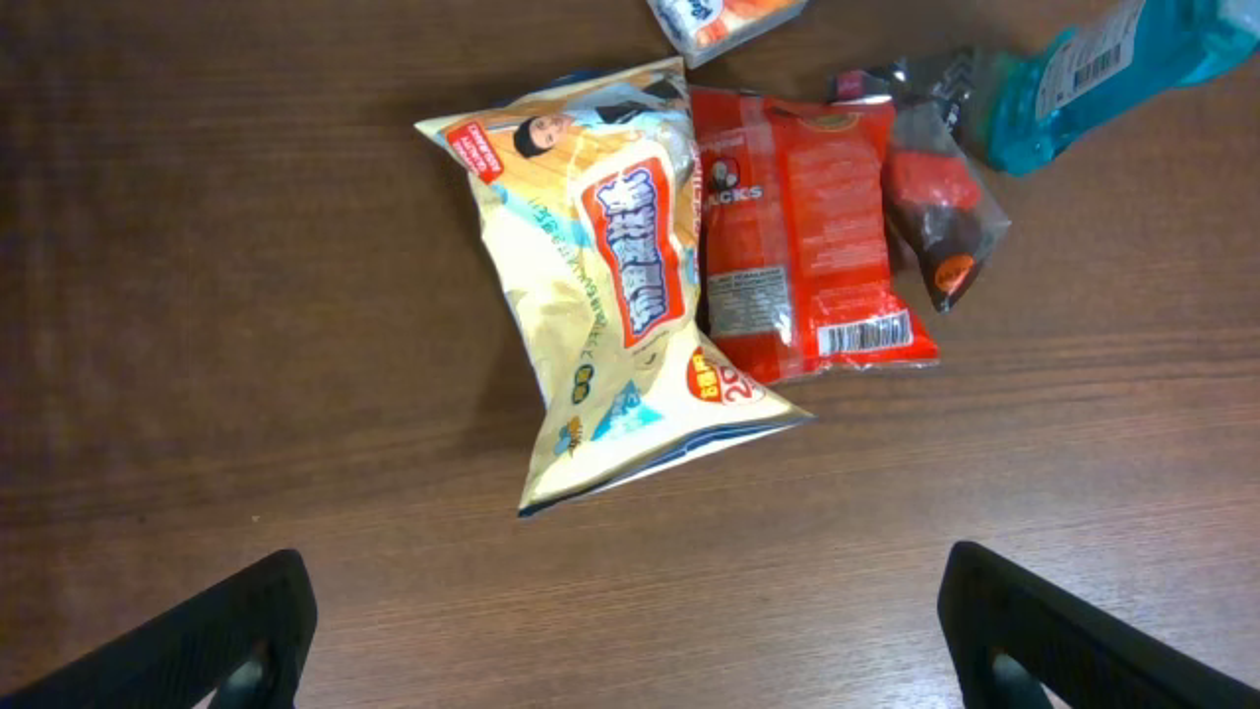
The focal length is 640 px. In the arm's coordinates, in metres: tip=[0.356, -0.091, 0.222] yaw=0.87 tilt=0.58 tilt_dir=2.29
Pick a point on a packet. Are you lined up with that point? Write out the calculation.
Packet: at (947, 217)
Spot straight below the gripper: (587, 481)
Error right in the picture ≈ 0.184 m
Error up in the picture ≈ 0.133 m
Picture right, in the arm's axes = (cos(yaw), sin(yaw)) = (cos(0.87), sin(0.87)) = (0.645, 0.764)
Picture up, in the arm's axes = (-sin(yaw), cos(yaw)) = (-0.764, 0.645)
Move = error right × picture right + error up × picture up = 0.184 × (0.645, 0.764) + 0.133 × (-0.764, 0.645) = (0.017, 0.226) m
Target = tip + move = (0.356, -0.091) + (0.017, 0.226) = (0.373, 0.135) m
Distance to move = √(0.017² + 0.226²) = 0.227 m
Lined up (within 0.02 m)? 0.227 ≥ 0.02, so no
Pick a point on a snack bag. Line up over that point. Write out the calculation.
Snack bag: at (579, 158)
Spot straight below the gripper: (587, 481)
Error right in the picture ≈ -0.007 m
Error up in the picture ≈ 0.142 m
Picture right, in the arm's axes = (cos(yaw), sin(yaw)) = (cos(0.87), sin(0.87)) = (0.645, 0.764)
Picture up, in the arm's axes = (-sin(yaw), cos(yaw)) = (-0.764, 0.645)
Move = error right × picture right + error up × picture up = -0.007 × (0.645, 0.764) + 0.142 × (-0.764, 0.645) = (-0.113, 0.086) m
Target = tip + move = (0.356, -0.091) + (-0.113, 0.086) = (0.243, -0.005) m
Distance to move = √((-0.113)² + 0.086²) = 0.142 m
Lined up to begin with (within 0.02 m)? 0.142 ≥ 0.02, so no
